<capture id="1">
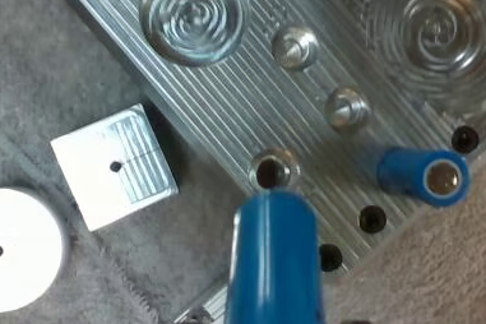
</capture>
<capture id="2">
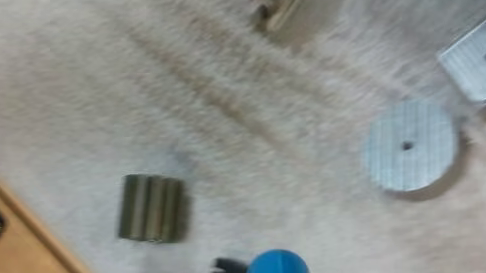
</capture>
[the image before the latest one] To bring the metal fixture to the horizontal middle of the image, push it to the right.
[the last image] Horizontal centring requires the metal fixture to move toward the left.
